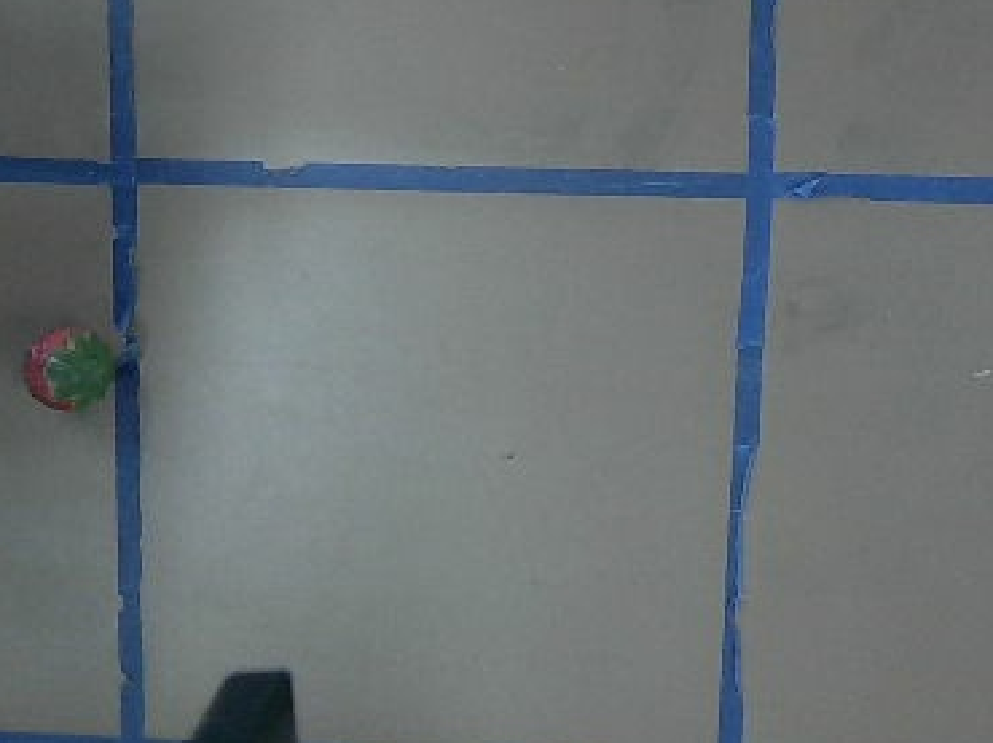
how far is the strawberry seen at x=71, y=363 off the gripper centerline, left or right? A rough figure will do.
20 centimeters left

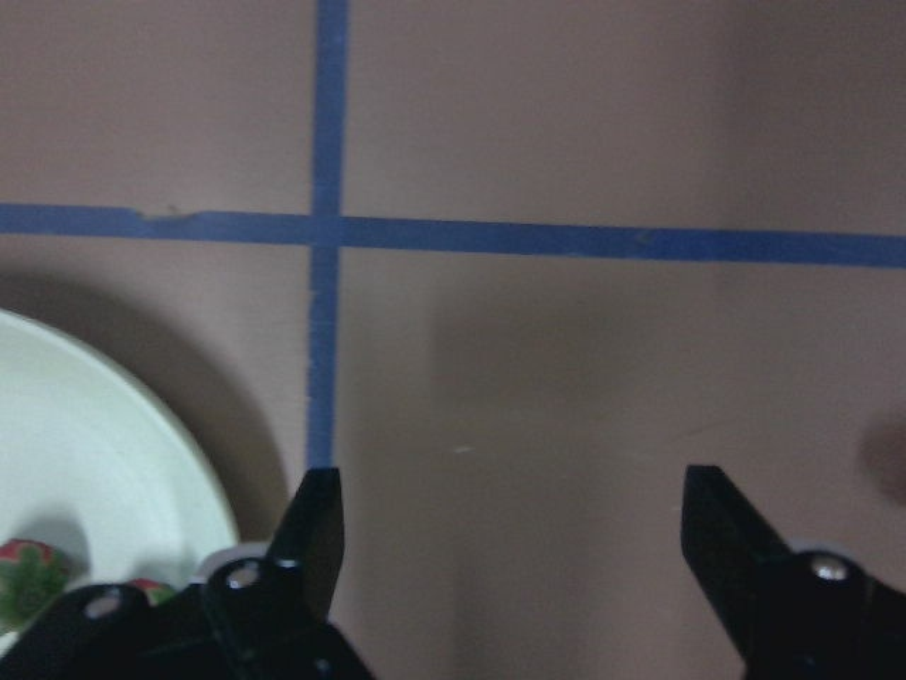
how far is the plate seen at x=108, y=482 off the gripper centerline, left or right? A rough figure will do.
14 centimeters left

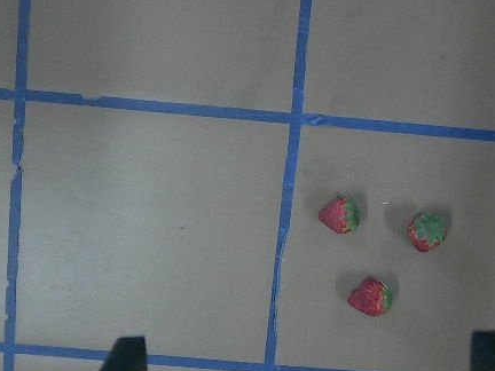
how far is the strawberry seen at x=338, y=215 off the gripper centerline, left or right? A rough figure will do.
5 centimeters right

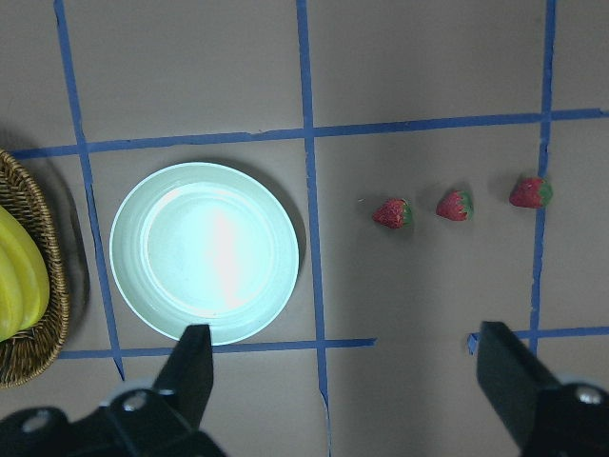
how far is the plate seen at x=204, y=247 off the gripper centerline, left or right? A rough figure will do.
13 centimeters left

